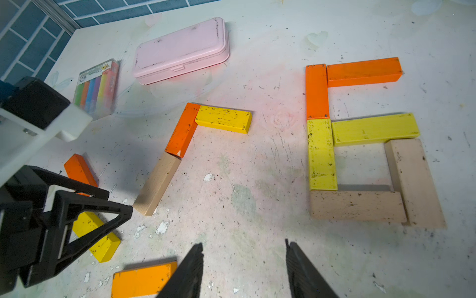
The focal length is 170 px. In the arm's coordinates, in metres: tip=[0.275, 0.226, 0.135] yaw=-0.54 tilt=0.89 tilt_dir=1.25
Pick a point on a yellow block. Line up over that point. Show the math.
Yellow block: at (224, 119)
Where the gripper would land: (267, 240)
Error right in the image ≈ -0.056 m
Error up in the image ≈ 0.160 m
Image right, in the arm's axes = (cos(yaw), sin(yaw)) = (cos(-0.54), sin(-0.54)) = (0.858, -0.514)
Image up, in the arm's axes = (-sin(yaw), cos(yaw)) = (0.514, 0.858)
Move = error right × image right + error up × image up = -0.056 × (0.858, -0.514) + 0.160 × (0.514, 0.858) = (0.034, 0.166) m
New position = tip + move = (0.275, 0.226) + (0.034, 0.166) = (0.309, 0.392) m
Distance to move = √(0.034² + 0.166²) = 0.169 m
Lined up before moving (within 0.02 m)? 0.169 ≥ 0.02, so no
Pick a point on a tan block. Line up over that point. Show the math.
Tan block: at (157, 184)
Where the gripper would land: (267, 240)
Error right in the image ≈ -0.160 m
Error up in the image ≈ 0.067 m
Image right, in the arm's axes = (cos(yaw), sin(yaw)) = (cos(-0.54), sin(-0.54)) = (0.858, -0.514)
Image up, in the arm's axes = (-sin(yaw), cos(yaw)) = (0.514, 0.858)
Move = error right × image right + error up × image up = -0.160 × (0.858, -0.514) + 0.067 × (0.514, 0.858) = (-0.103, 0.140) m
New position = tip + move = (0.275, 0.226) + (-0.103, 0.140) = (0.172, 0.366) m
Distance to move = √((-0.103)² + 0.140²) = 0.174 m
Lined up before moving (within 0.02 m)? 0.174 ≥ 0.02, so no
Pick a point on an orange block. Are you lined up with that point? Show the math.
Orange block: at (183, 129)
Where the gripper would land: (267, 240)
Error right in the image ≈ -0.128 m
Error up in the image ≈ 0.152 m
Image right, in the arm's axes = (cos(yaw), sin(yaw)) = (cos(-0.54), sin(-0.54)) = (0.858, -0.514)
Image up, in the arm's axes = (-sin(yaw), cos(yaw)) = (0.514, 0.858)
Move = error right × image right + error up × image up = -0.128 × (0.858, -0.514) + 0.152 × (0.514, 0.858) = (-0.032, 0.196) m
New position = tip + move = (0.275, 0.226) + (-0.032, 0.196) = (0.243, 0.422) m
Distance to move = √((-0.032)² + 0.196²) = 0.199 m
Lined up (within 0.02 m)? 0.199 ≥ 0.02, so no
